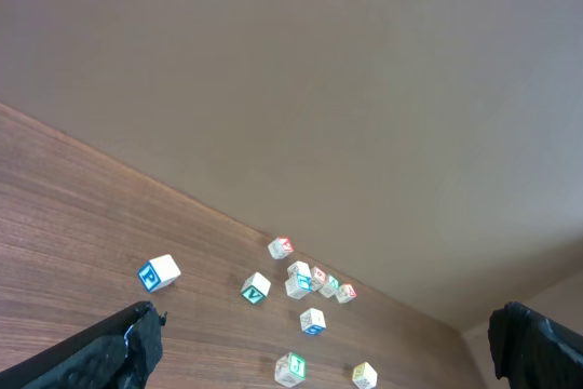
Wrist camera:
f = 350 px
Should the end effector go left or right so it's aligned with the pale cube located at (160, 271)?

left

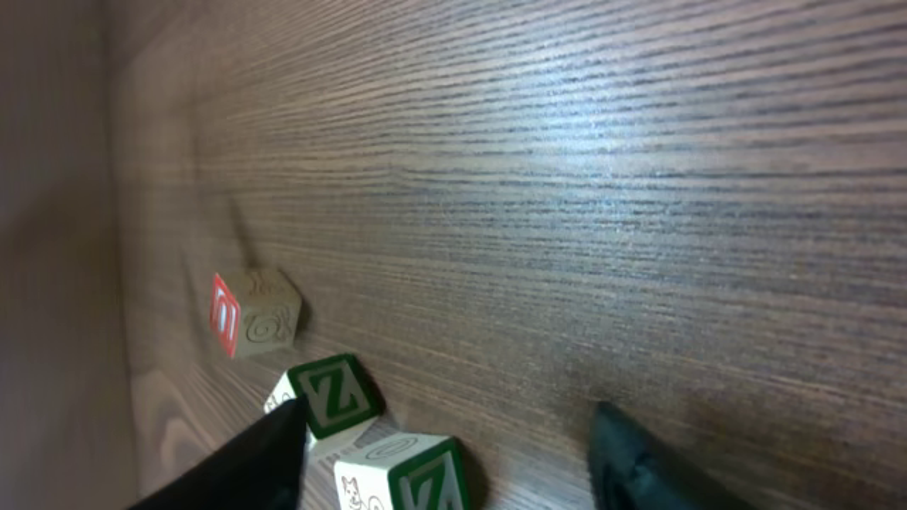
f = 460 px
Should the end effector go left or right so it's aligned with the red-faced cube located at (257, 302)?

left

